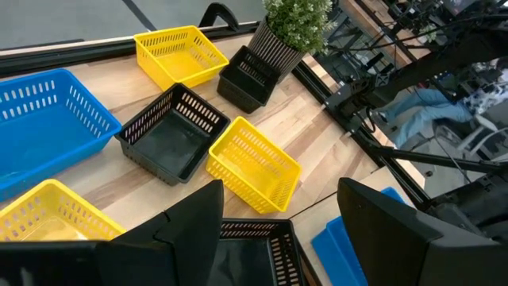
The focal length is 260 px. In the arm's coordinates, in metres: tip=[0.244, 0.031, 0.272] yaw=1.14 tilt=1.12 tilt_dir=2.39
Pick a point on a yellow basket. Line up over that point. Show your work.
Yellow basket: at (249, 163)
Going straight down, the gripper lands: below the picture
Error right in the picture ≈ 0.147 m
Error up in the picture ≈ 0.228 m
Picture right, in the arm's axes = (cos(yaw), sin(yaw)) = (cos(1.14), sin(1.14)) = (0.418, 0.909)
Picture up, in the arm's axes = (-sin(yaw), cos(yaw)) = (-0.909, 0.418)
Move = error right × picture right + error up × picture up = 0.147 × (0.418, 0.909) + 0.228 × (-0.909, 0.418) = (-0.146, 0.229) m
Goal = tip + move = (0.244, 0.031) + (-0.146, 0.229) = (0.098, 0.260) m
Distance to move = √((-0.146)² + 0.229²) = 0.272 m
Lined up before moving (within 0.02 m)? 0.272 ≥ 0.02, so no
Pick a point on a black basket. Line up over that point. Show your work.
Black basket: at (167, 137)
Going straight down, the gripper lands: below the picture
Error right in the picture ≈ -0.011 m
Error up in the picture ≈ 0.224 m
Picture right, in the arm's axes = (cos(yaw), sin(yaw)) = (cos(1.14), sin(1.14)) = (0.418, 0.909)
Picture up, in the arm's axes = (-sin(yaw), cos(yaw)) = (-0.909, 0.418)
Move = error right × picture right + error up × picture up = -0.011 × (0.418, 0.909) + 0.224 × (-0.909, 0.418) = (-0.208, 0.084) m
Goal = tip + move = (0.244, 0.031) + (-0.208, 0.084) = (0.036, 0.115) m
Distance to move = √((-0.208)² + 0.084²) = 0.224 m
Lined up before moving (within 0.02 m)? 0.224 ≥ 0.02, so no
